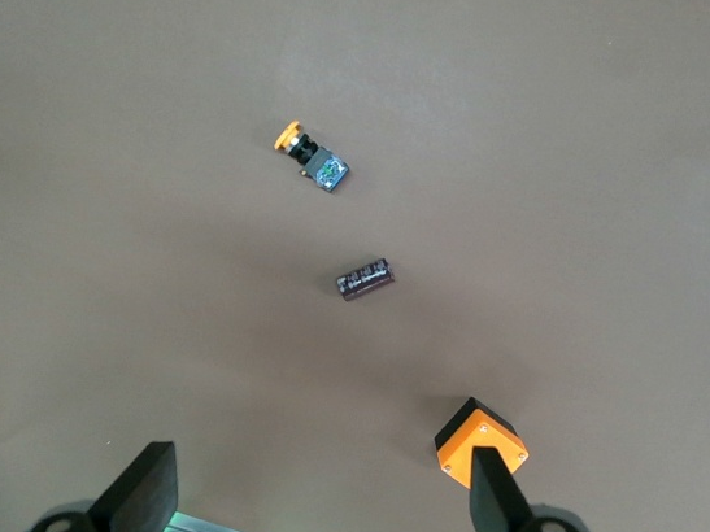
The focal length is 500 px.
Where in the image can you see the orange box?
(478,440)

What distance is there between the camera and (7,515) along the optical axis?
673 mm

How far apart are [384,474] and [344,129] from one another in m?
0.436

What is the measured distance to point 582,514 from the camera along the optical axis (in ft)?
2.150

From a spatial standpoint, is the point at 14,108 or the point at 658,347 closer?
the point at 14,108

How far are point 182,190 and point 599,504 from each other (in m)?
0.663

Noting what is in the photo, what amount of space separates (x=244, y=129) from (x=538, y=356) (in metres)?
0.438

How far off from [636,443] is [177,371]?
23.29 inches

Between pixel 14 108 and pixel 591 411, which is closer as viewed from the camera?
pixel 14 108

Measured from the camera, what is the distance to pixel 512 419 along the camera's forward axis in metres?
0.628

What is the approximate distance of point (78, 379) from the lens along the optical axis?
628 millimetres

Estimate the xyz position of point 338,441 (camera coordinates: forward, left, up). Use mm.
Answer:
(639, 22, -226)

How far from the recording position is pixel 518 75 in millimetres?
543

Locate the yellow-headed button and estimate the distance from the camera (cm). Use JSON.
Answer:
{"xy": [312, 155], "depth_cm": 54.1}

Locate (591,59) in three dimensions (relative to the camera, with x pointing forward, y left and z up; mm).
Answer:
(538, -254, 223)

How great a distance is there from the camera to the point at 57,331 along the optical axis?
0.615 meters

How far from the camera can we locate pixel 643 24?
53.0 centimetres

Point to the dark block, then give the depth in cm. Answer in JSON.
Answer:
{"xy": [367, 279], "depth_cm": 57.2}

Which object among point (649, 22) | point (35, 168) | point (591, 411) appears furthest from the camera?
point (591, 411)

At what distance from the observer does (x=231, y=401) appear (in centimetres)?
63.0
